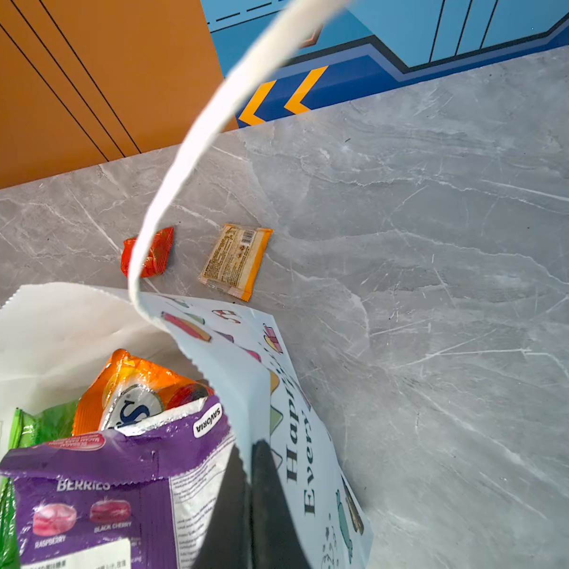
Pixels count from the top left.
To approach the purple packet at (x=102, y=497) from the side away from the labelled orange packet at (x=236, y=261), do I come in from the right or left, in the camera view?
left
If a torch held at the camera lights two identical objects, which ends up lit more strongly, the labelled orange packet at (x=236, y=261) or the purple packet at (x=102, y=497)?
the purple packet
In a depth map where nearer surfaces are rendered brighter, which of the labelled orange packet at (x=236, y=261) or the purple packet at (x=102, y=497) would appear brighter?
the purple packet
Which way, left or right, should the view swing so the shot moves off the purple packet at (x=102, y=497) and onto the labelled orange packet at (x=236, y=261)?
right
